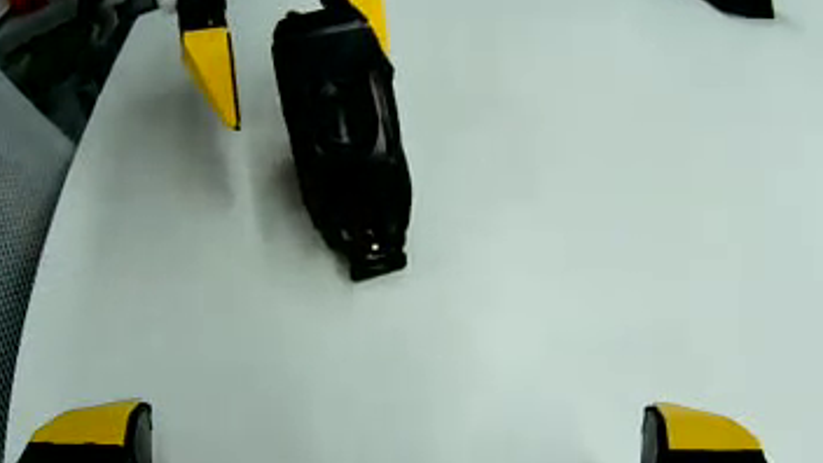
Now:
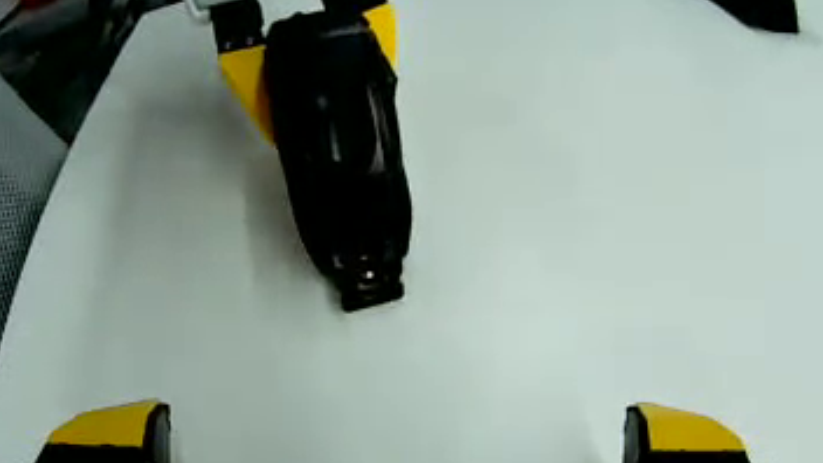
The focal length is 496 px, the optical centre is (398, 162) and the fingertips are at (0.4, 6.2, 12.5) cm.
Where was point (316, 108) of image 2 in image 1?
[324, 95]
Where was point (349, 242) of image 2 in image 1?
[355, 217]
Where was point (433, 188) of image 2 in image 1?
[431, 170]
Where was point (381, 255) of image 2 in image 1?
[385, 229]
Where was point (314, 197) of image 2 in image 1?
[321, 176]
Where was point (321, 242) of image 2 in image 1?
[329, 218]
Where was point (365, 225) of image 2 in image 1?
[371, 200]
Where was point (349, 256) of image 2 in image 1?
[356, 229]
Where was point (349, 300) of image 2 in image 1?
[357, 270]
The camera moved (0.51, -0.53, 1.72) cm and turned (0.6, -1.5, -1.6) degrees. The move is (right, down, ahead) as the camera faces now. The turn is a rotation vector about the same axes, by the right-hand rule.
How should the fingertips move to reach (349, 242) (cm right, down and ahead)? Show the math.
Match in image 1: (355, 217)
Lens distortion: small
Corrected for the turn = (355, 217) rotated by (-0.6, 1.5, 1.6) degrees = (366, 221)
Shift in y = 221 − 242 = -21 px
Pixels from centre = 221 − 162 = 59 px
Depth = (focal length × move down − pixels from centre × move ahead) ÷ shift = (496 × (-0.53) − 59 × 1.72) ÷ (-21) = (-262.88 − 101.48) ÷ (-21) = -364.36 ÷ (-21) = 17.4 cm
Right of the camera = (x − centre x) × depth ÷ focal length = (349 − 398) × 17.4 ÷ 496 = -1.7 cm
Down from the camera = (y − centre y) × depth ÷ focal length = (242 − 162) × 17.4 ÷ 496 = 2.8 cm
Offset = (right, down, depth) − fingertips = (-1.7, 2.8, 17.4) − (0.4, 6.2, 12.5) = (-2.1, -3.4, 4.9) cm
Between the fingers? no
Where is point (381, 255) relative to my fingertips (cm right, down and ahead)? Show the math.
Match in image 1: (385, 229)
Lens distortion: small
Corrected for the turn = (385, 229) rotated by (-0.6, 1.5, 1.6) degrees = (396, 234)
Shift in y = 234 − 255 = -21 px
Pixels from centre = 234 − 162 = 72 px
Depth = (focal length × move down − pixels from centre × move ahead) ÷ shift = (496 × (-0.53) − 72 × 1.72) ÷ (-21) = (-262.88 − 123.84) ÷ (-21) = -386.72 ÷ (-21) = 18.4 cm
Right of the camera = (x − centre x) × depth ÷ focal length = (381 − 398) × 18.4 ÷ 496 = -0.6 cm
Down from the camera = (y − centre y) × depth ÷ focal length = (255 − 162) × 18.4 ÷ 496 = 3.4 cm
Offset = (right, down, depth) − fingertips = (-0.6, 3.4, 18.4) − (0.4, 6.2, 12.5) = (-1.0, -2.8, 5.9) cm
Between the fingers? no
